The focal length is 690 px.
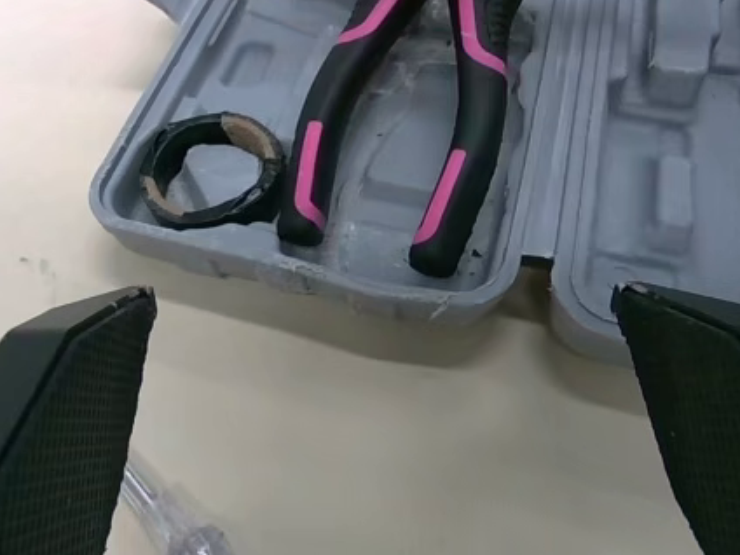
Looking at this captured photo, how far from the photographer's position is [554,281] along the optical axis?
0.543 ft

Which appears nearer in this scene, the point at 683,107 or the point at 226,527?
the point at 226,527

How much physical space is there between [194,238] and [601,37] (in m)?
0.142

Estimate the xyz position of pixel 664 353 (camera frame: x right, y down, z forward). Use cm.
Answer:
(3.8, 1.0, 9.0)

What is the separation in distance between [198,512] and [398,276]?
0.263 ft

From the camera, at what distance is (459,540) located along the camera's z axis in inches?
6.52

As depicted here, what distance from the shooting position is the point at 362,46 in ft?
0.653

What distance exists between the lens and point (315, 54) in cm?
22.8

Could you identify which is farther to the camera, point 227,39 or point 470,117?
point 227,39

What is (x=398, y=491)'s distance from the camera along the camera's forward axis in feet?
0.570

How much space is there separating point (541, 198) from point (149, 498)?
128mm

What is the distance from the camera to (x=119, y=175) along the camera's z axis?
0.631ft

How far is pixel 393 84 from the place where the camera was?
22.5 centimetres

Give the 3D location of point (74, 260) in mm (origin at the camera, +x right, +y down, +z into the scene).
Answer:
(-96, -5, 216)

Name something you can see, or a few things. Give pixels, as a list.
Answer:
- black tape ring (208, 171)

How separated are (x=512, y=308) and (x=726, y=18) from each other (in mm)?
132

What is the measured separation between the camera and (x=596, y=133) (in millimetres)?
195
